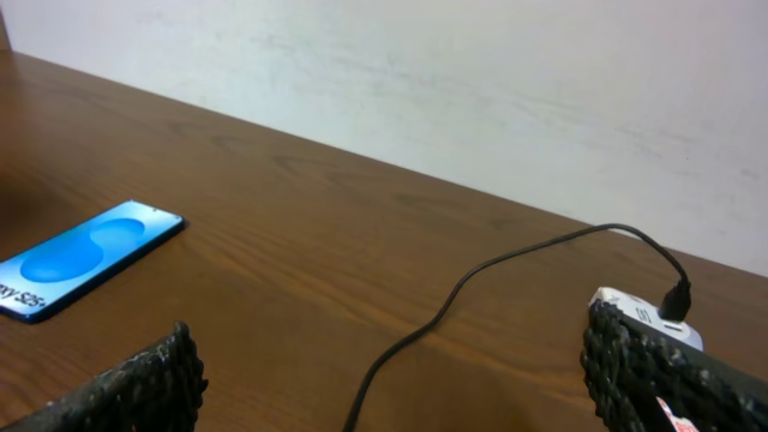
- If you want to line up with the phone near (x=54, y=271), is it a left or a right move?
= left
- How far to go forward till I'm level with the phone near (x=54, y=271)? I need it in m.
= 0.192
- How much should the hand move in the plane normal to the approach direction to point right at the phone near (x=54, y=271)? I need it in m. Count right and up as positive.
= (-0.267, -0.102)
